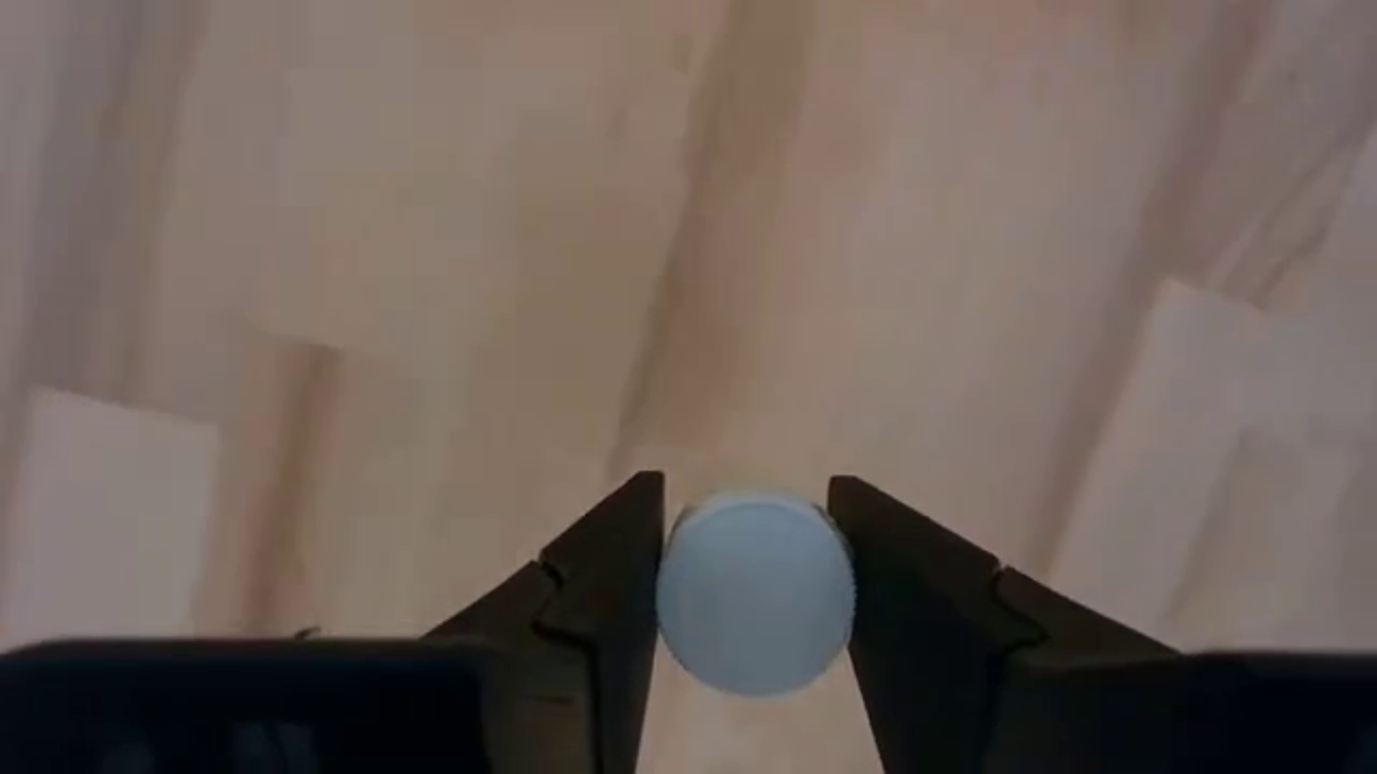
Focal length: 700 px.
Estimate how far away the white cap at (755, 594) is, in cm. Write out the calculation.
Actual size: about 2.8 cm
Opposite edges: (755, 495), (755, 695)
Apparent size = 695 - 495 = 200 px
Distance from the camera = focal length * actual size / apparent size = 700 * 2.8 / 200 = 9.8 cm
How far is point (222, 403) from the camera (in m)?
0.171
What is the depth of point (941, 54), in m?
0.183
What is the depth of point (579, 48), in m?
0.169
